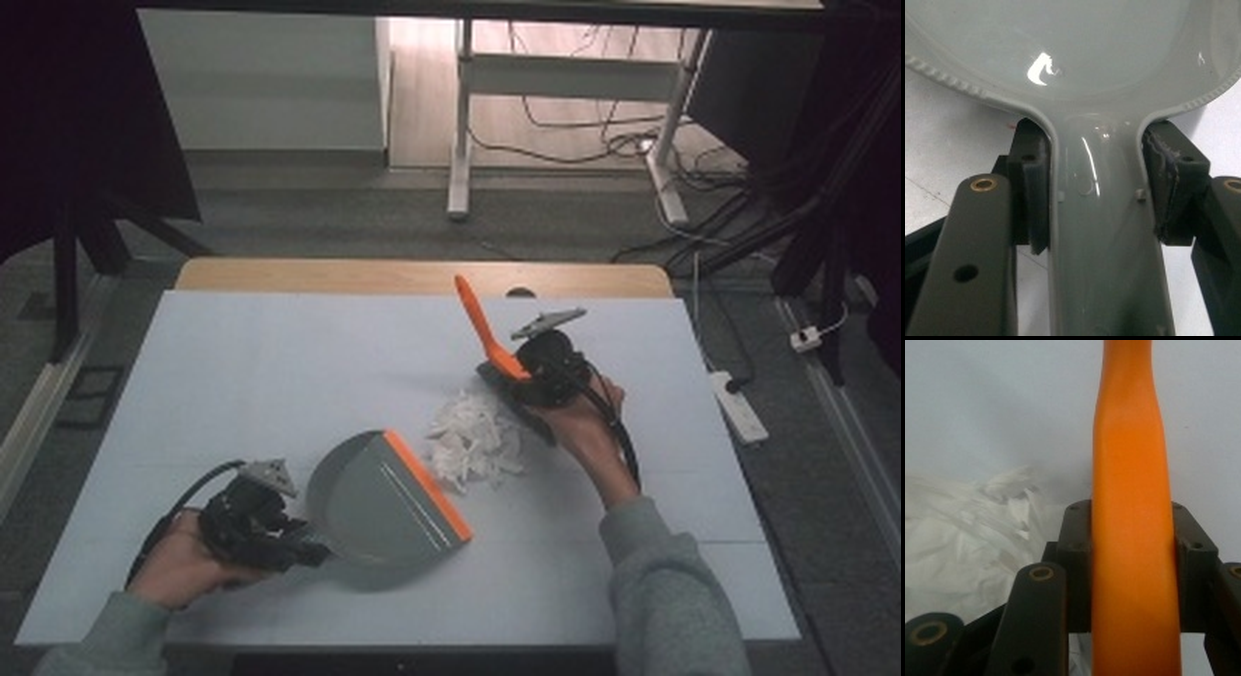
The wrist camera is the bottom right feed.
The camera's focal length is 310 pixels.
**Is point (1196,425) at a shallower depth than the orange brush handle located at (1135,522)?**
Nope

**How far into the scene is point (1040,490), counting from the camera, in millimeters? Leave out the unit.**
170

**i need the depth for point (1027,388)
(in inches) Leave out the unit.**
8

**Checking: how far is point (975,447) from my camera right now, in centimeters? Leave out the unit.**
18

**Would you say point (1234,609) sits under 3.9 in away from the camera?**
Yep

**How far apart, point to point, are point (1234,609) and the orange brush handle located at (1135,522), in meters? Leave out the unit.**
0.03

